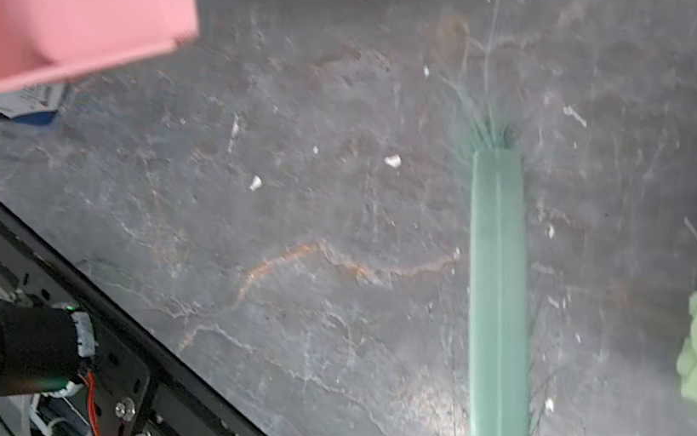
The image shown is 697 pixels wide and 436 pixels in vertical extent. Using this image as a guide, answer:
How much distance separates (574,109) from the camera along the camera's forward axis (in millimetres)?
287

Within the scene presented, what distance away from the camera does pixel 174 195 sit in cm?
49.2

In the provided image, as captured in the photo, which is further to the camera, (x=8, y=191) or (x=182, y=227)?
(x=8, y=191)

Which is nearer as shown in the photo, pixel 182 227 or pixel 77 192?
pixel 182 227

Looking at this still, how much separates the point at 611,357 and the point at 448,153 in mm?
143

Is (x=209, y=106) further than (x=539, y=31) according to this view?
Yes

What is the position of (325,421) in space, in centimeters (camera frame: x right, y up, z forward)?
(-1.1, -12.0, 36.3)

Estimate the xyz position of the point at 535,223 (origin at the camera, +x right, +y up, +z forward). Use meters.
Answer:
(0.100, -0.003, 0.291)

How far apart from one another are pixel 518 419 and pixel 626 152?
0.224 meters

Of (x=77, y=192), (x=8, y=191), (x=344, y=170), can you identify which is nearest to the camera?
(x=344, y=170)

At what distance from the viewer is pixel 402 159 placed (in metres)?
0.355

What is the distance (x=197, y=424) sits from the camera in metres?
0.435

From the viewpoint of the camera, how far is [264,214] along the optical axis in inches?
16.73

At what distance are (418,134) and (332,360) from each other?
0.142 m

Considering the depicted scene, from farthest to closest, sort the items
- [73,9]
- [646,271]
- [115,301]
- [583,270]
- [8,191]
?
[8,191] > [115,301] > [73,9] > [583,270] > [646,271]

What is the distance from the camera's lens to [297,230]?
402mm

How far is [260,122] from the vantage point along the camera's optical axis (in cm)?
44.0

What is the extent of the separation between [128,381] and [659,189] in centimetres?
40.2

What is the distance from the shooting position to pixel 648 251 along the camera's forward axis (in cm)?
25.0

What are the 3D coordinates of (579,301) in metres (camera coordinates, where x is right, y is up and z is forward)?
(0.117, -0.039, 0.269)

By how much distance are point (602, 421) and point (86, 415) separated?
407 millimetres

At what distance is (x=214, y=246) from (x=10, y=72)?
0.180 metres

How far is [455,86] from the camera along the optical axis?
0.338 metres
